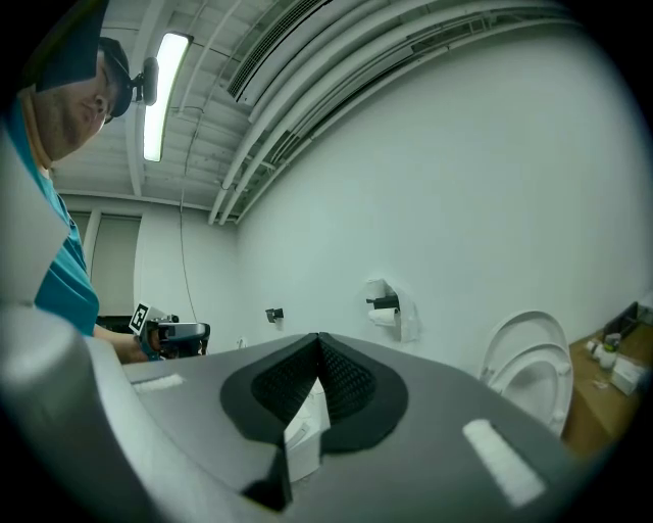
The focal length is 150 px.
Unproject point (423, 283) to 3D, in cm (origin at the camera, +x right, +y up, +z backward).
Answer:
(48.8, -12.5, -68.7)

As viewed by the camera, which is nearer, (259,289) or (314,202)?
(314,202)

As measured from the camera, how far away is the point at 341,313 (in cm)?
100.3

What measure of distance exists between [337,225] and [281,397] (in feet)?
3.424

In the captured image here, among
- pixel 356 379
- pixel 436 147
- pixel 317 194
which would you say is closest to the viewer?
pixel 356 379

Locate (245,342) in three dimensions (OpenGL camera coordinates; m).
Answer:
(-0.867, -0.913, -1.443)

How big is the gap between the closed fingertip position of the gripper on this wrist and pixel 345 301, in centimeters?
92.2

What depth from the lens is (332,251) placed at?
1.079 metres

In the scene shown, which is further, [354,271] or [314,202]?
[314,202]

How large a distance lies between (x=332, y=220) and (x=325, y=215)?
0.079m

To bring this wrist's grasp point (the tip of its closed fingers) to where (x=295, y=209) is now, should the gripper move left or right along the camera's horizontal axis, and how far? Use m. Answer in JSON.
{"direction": "left", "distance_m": 0.273}

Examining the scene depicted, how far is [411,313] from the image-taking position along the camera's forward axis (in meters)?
0.705

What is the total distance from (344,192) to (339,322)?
89.9cm

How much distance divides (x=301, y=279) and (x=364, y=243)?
2.065 feet

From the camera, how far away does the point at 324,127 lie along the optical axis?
107.7 cm

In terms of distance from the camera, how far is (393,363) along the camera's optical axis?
2.64 inches

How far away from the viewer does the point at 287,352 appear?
83 millimetres

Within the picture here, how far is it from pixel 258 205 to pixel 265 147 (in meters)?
0.867

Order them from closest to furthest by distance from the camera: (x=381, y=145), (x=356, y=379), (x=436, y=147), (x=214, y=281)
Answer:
(x=356, y=379) → (x=436, y=147) → (x=381, y=145) → (x=214, y=281)

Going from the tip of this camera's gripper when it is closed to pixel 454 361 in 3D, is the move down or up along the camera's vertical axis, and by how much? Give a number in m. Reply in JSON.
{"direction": "down", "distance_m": 0.455}

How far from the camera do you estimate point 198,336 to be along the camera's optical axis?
0.684 feet

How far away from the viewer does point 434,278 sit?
0.655 m

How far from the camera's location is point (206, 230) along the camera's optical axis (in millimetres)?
2086

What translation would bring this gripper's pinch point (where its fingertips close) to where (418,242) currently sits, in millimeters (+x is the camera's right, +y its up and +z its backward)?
(479, 133, -606)

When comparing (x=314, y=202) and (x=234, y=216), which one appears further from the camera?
(x=234, y=216)

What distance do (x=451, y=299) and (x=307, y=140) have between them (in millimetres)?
1570

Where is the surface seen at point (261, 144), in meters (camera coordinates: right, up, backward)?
(-0.747, 1.333, -1.495)
